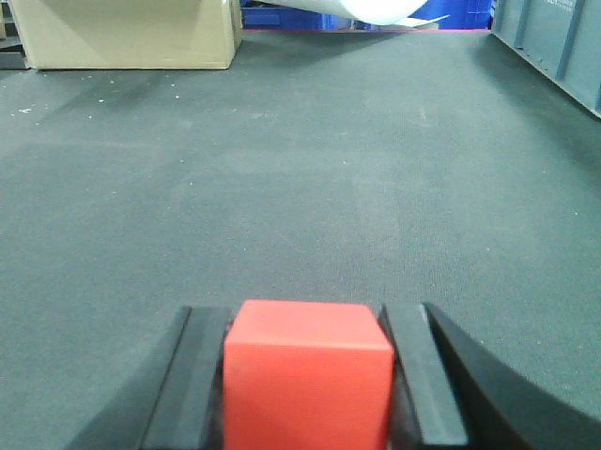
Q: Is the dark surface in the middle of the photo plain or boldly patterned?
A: It is mostly plain, with some small specks and faint scuffs.
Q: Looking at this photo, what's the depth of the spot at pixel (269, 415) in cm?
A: 9.2 cm
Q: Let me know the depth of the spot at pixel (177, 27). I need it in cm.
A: 99.3 cm
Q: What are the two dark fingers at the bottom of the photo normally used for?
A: They are used for gripping and holding objects.
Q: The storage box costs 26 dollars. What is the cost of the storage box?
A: The storage box costs 26 dollars.
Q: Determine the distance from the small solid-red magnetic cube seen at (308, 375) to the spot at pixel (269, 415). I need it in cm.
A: 1.2 cm
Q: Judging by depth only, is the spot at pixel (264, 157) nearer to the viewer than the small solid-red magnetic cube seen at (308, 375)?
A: no
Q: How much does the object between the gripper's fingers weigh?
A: The photo can't tell.
